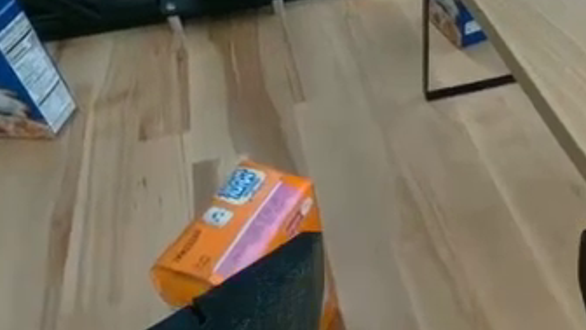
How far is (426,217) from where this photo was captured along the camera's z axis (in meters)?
0.402

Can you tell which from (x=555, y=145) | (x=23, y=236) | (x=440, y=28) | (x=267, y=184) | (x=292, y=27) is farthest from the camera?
(x=292, y=27)

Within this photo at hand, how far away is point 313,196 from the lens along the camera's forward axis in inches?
11.24

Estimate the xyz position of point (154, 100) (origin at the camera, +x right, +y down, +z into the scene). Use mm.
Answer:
(-122, -59, 544)

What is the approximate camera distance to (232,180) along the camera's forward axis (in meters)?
0.282

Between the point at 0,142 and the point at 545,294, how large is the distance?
0.459 meters

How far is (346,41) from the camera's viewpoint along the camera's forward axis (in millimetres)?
566

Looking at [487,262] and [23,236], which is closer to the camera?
[487,262]

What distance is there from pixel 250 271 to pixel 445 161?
36.8 cm

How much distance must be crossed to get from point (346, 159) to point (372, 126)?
44mm

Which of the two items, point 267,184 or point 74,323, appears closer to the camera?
point 267,184

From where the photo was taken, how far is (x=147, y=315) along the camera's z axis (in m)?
0.388

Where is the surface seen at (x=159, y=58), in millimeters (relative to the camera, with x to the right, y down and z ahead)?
(-127, -105, 589)

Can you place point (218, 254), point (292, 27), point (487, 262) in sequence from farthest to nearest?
point (292, 27)
point (487, 262)
point (218, 254)

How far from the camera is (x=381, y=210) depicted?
1.355ft

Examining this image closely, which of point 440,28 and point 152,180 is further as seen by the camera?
point 440,28

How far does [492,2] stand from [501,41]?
0.038 meters

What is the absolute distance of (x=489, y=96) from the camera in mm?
478

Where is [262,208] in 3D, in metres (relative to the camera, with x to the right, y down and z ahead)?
(-0.013, 0.020, 0.267)

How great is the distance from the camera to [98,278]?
1.364ft

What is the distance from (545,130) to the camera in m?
0.441

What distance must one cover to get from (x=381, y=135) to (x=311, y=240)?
372 mm

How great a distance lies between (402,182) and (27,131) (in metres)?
0.319
